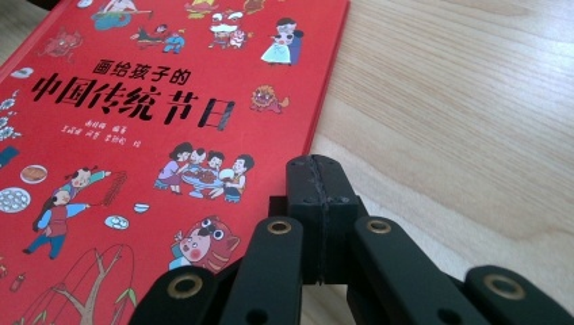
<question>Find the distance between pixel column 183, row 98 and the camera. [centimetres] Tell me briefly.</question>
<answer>Close to 12.4 cm.</answer>
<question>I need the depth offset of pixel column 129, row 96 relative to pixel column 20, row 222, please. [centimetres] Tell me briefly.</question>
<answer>Pixel column 129, row 96 is 2.5 cm farther back.</answer>
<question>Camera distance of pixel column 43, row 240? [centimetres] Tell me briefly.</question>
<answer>Looks like 11.0 cm.</answer>
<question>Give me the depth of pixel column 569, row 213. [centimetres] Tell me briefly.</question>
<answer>It's about 9.9 cm away.</answer>
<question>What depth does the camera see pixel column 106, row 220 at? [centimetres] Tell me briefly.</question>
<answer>Somewhere near 11.2 cm.</answer>
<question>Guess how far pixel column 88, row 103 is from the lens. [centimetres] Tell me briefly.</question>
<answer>It's about 13.9 cm away.</answer>
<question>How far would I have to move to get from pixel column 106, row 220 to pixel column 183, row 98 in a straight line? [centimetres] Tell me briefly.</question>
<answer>Close to 5.7 cm.</answer>
